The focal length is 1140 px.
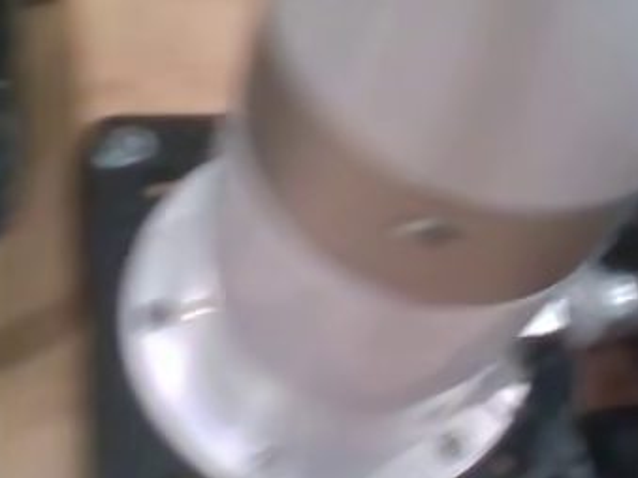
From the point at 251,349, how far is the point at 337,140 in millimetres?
86

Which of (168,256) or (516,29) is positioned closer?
(516,29)

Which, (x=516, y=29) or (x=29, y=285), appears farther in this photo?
(x=29, y=285)

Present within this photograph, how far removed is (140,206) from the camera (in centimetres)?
35.7

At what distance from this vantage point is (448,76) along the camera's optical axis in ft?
0.488

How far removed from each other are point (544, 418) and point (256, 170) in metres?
0.168

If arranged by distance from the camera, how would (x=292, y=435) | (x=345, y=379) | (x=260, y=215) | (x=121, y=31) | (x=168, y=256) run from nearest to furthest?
(x=260, y=215)
(x=345, y=379)
(x=292, y=435)
(x=168, y=256)
(x=121, y=31)

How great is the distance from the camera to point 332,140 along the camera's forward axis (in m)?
0.176

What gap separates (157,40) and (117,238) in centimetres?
8.1

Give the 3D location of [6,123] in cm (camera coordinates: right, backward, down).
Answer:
(-7.3, -27.5, -2.7)

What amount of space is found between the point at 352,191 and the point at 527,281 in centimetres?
3.4

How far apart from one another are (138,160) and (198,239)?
11.4cm

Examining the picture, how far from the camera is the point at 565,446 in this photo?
0.338 m

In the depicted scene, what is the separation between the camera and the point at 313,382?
24.2 centimetres

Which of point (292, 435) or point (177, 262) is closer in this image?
point (292, 435)

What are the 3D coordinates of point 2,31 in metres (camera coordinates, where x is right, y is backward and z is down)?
(-0.077, -0.289, -0.051)

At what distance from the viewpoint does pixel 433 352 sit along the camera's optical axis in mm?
216

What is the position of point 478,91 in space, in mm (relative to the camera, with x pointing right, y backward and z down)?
(21, -149, -19)

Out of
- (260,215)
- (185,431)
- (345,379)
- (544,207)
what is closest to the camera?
(544,207)

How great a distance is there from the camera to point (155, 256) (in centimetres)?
34.4

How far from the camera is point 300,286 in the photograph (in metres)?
0.214

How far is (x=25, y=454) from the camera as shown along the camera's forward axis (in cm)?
32.5

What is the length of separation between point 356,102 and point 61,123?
0.745 feet
